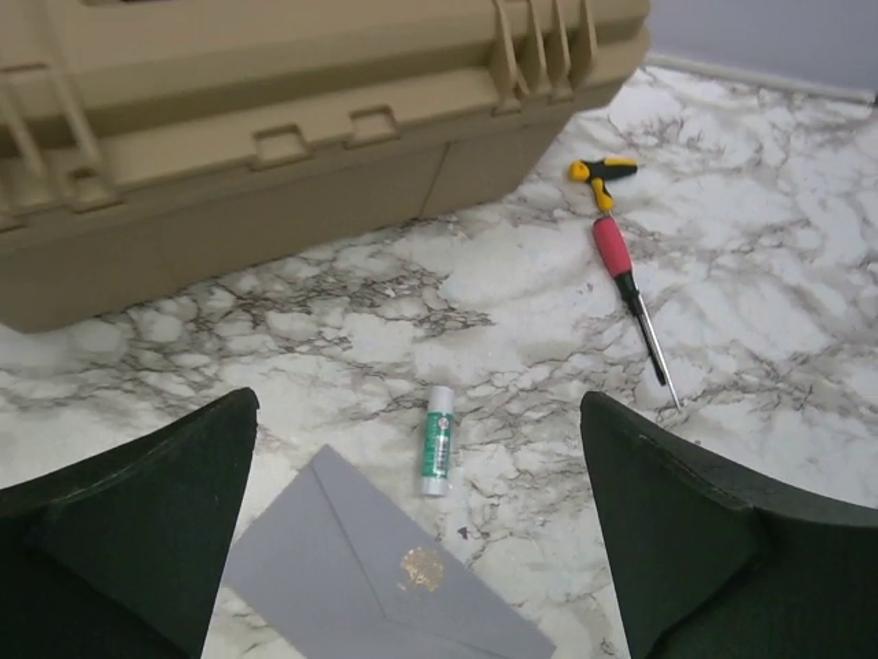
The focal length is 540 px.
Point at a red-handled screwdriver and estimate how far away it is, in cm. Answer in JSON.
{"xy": [608, 236], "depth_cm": 49.7}
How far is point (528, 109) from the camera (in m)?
0.319
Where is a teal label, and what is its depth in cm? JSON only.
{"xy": [436, 452], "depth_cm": 39.6}
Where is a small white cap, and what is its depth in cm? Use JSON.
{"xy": [431, 486], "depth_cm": 39.0}
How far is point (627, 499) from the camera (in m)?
0.112
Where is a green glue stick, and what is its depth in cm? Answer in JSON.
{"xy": [441, 408], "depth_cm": 41.0}
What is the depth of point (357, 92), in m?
0.272
